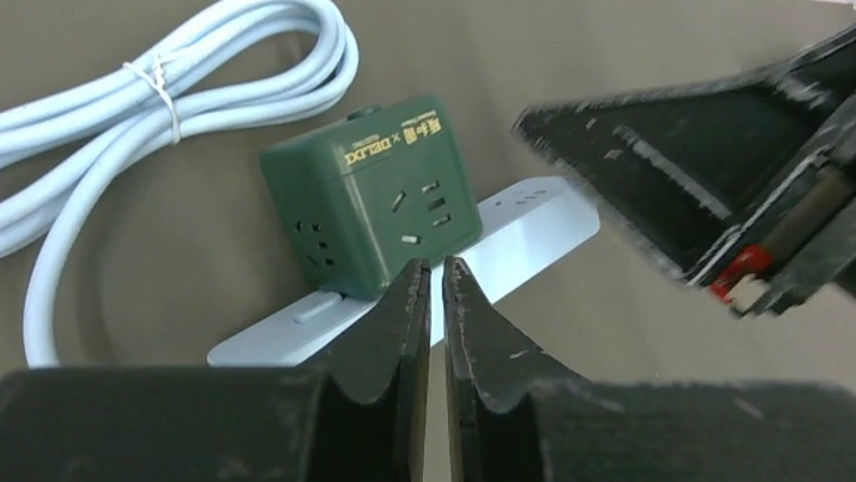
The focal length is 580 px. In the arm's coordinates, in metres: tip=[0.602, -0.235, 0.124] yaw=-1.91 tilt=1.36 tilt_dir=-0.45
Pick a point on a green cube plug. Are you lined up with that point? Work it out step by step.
Green cube plug: at (375, 188)
Where the gripper would land if lowered vertically: (329, 341)
Offset right in the picture ~ -0.008 m (as if seen from straight overhead; perspective puts the point's pixel right of the landing spot)
Offset up in the picture ~ 0.035 m
Picture right, in the arm's axes = (cos(yaw), sin(yaw)) = (cos(-1.91), sin(-1.91)) = (-0.333, -0.943)
Picture up, in the arm's axes = (-sin(yaw), cos(yaw)) = (0.943, -0.333)
Move = offset right * picture right + offset up * picture up = -0.008 * (-0.333, -0.943) + 0.035 * (0.943, -0.333) = (0.036, -0.004) m
Goal = tip + move = (0.602, -0.235) + (0.036, -0.004) = (0.638, -0.239) m
Distance to move = sqrt(0.036**2 + (-0.004)**2) = 0.036 m
Lined up (within 0.02 m)? 0.036 >= 0.02, so no
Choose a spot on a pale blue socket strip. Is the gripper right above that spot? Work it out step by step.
Pale blue socket strip: at (543, 231)
Where the gripper would land if lowered vertically: (329, 341)
Offset right in the picture ~ 0.075 m
Offset up in the picture ~ 0.046 m
Picture right, in the arm's axes = (cos(yaw), sin(yaw)) = (cos(-1.91), sin(-1.91)) = (-0.333, -0.943)
Picture up, in the arm's axes = (-sin(yaw), cos(yaw)) = (0.943, -0.333)
Move = offset right * picture right + offset up * picture up = 0.075 * (-0.333, -0.943) + 0.046 * (0.943, -0.333) = (0.018, -0.086) m
Goal = tip + move = (0.602, -0.235) + (0.018, -0.086) = (0.620, -0.321) m
Distance to move = sqrt(0.018**2 + (-0.086)**2) = 0.088 m
Lined up (within 0.02 m)? 0.088 >= 0.02, so no
